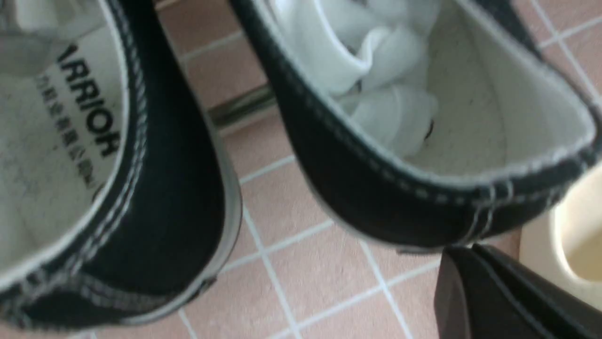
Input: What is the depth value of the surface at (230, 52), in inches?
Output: around 9.0 in
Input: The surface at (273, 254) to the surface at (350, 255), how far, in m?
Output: around 0.038 m
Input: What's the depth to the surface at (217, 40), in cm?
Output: around 23.2 cm
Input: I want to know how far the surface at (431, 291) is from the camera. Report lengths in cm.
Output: around 20.0 cm
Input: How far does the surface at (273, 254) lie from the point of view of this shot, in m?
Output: around 0.209 m
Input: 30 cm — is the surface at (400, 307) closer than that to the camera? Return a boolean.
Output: true
